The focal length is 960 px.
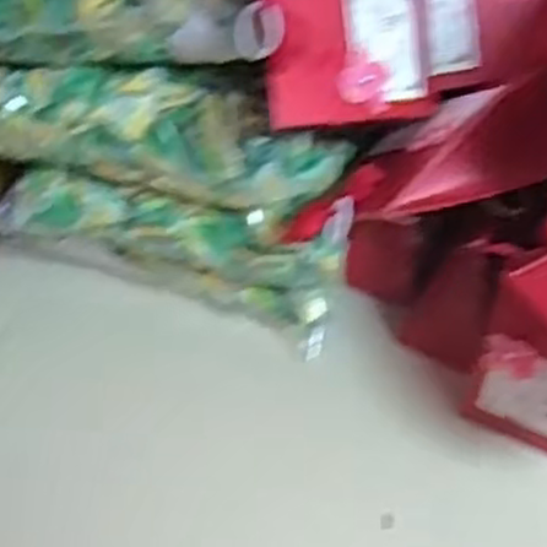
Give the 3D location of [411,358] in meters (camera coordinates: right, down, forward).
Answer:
(0.129, 0.080, 0.893)

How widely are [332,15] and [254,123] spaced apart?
99 mm

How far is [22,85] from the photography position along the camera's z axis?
31.75 inches

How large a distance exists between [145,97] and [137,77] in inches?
0.82

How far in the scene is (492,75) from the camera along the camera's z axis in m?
0.779

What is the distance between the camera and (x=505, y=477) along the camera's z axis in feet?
2.648

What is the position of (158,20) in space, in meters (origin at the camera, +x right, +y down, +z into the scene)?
(-0.085, -0.187, 0.715)

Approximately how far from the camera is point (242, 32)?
0.665 m

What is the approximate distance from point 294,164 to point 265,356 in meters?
0.218

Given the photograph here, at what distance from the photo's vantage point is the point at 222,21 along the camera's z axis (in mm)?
689

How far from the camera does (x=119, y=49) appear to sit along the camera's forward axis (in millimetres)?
766

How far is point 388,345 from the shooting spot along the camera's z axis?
899 mm

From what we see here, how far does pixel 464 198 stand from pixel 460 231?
5.31 inches

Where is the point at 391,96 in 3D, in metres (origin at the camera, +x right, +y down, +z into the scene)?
(0.090, -0.134, 0.727)

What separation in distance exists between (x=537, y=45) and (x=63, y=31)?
1.233 feet

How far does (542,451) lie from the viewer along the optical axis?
82.2 cm

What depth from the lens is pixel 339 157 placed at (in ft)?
2.778
